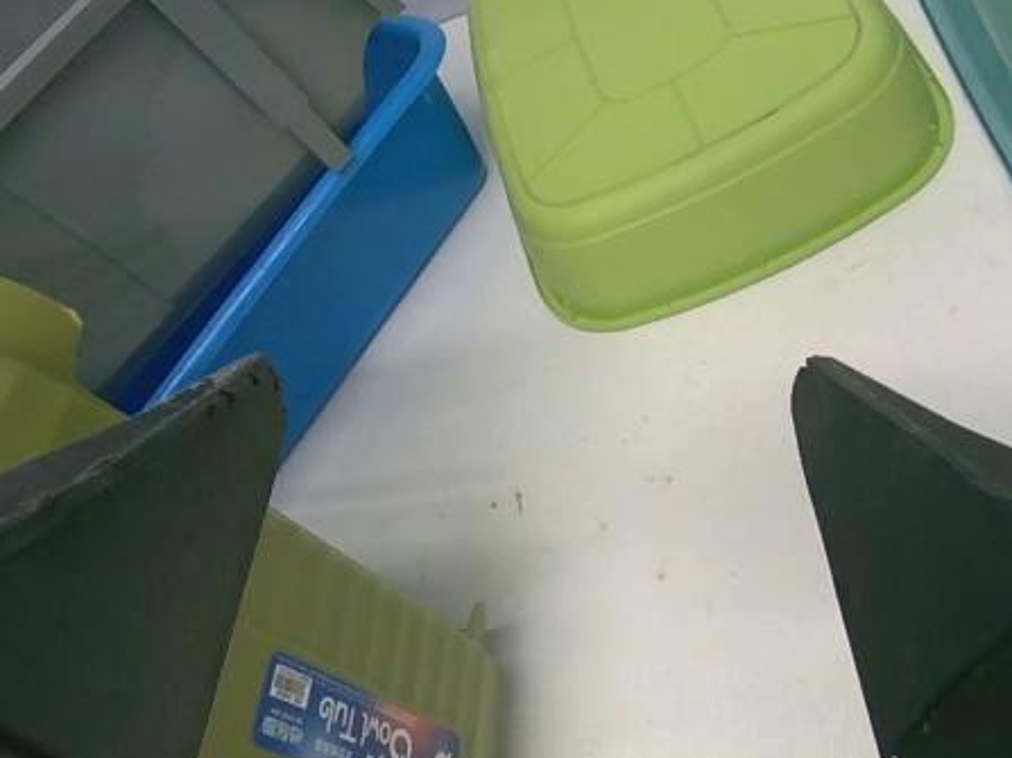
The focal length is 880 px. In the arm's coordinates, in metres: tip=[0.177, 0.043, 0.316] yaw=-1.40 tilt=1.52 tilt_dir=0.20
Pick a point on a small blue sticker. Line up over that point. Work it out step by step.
Small blue sticker: pixel (340, 743)
Spot straight below the gripper: (871, 696)
Gap right in the picture ≈ -0.144 m
Gap up in the picture ≈ -0.029 m
Picture right, in the arm's axes = (cos(yaw), sin(yaw)) = (cos(-1.40), sin(-1.40)) = (0.170, -0.985)
Picture up, in the arm's axes = (-sin(yaw), cos(yaw)) = (0.985, 0.170)
Move = gap right · picture right + gap up · picture up = -0.144 · (0.170, -0.985) + (-0.029) · (0.985, 0.170) = (-0.053, 0.137) m
Target = tip + move = (0.177, 0.043) + (-0.053, 0.137) = (0.124, 0.180) m
Length of the move = √((-0.053)² + 0.137²) = 0.147 m
Already lined up (within 0.02 m)? 0.147 ≥ 0.02, so no
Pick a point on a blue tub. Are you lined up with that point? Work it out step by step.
Blue tub: pixel (324, 283)
Spot straight below the gripper: (871, 696)
Gap right in the picture ≈ -0.274 m
Gap up in the picture ≈ 0.253 m
Picture right, in the arm's axes = (cos(yaw), sin(yaw)) = (cos(-1.40), sin(-1.40)) = (0.170, -0.985)
Picture up, in the arm's axes = (-sin(yaw), cos(yaw)) = (0.985, 0.170)
Move = gap right · picture right + gap up · picture up = -0.274 · (0.170, -0.985) + 0.253 · (0.985, 0.170) = (0.203, 0.313) m
Target = tip + move = (0.177, 0.043) + (0.203, 0.313) = (0.380, 0.356) m
Length of the move = √(0.203² + 0.313²) = 0.373 m
Lined up (within 0.02 m)? 0.373 ≥ 0.02, so no
